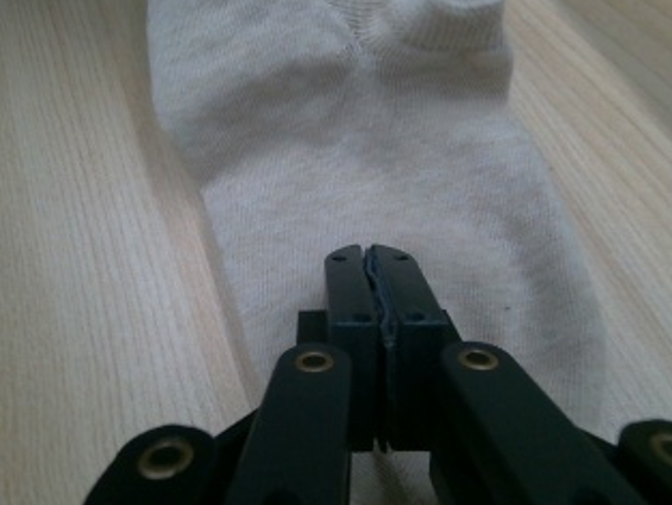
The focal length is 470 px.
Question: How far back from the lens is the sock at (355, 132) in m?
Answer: From where the picture was taken, the sock at (355, 132) is about 0.136m away.

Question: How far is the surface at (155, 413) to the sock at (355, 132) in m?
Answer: distance from the surface at (155, 413) to the sock at (355, 132) is roughly 0.092m

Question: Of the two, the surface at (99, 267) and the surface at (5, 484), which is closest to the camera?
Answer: Looking at the surface at (99, 267) and the surface at (5, 484), the camera sits closer to the surface at (5, 484).

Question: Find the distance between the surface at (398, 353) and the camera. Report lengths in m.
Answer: The surface at (398, 353) appears at a camera distance of 0.067m.

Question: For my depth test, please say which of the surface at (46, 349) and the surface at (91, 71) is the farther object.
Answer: Ranking the surface at (46, 349) and the surface at (91, 71) by depth, the farther comes out as the surface at (91, 71).

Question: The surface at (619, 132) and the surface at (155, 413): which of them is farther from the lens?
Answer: Of the surface at (619, 132) and the surface at (155, 413), the more distant from the viewpoint is the surface at (619, 132).

